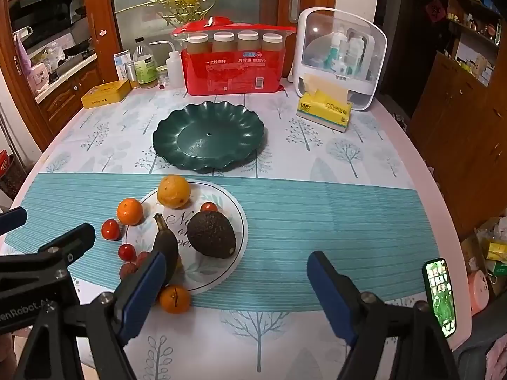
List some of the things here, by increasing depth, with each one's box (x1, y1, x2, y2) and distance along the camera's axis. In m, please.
orange fruit: [159, 285, 191, 314], 0.229 m
red cherry tomato: [119, 262, 137, 280], 0.256 m
red cherry tomato: [135, 251, 150, 268], 0.268 m
brown avocado: [187, 211, 236, 259], 0.268 m
red cherry tomato: [118, 244, 136, 262], 0.279 m
white round plate: [123, 180, 248, 294], 0.285 m
red cherry tomato: [101, 219, 120, 240], 0.297 m
orange fruit: [117, 198, 143, 226], 0.310 m
orange fruit: [157, 175, 191, 209], 0.324 m
red cherry tomato: [200, 202, 218, 212], 0.327 m
green scalloped plate: [153, 101, 264, 170], 0.463 m
yellow tissue pack: [297, 89, 352, 133], 0.471 m
red paper cup package: [172, 17, 296, 96], 0.480 m
white pump bottle: [150, 40, 186, 88], 0.579 m
yellow cardboard box: [81, 80, 131, 109], 0.587 m

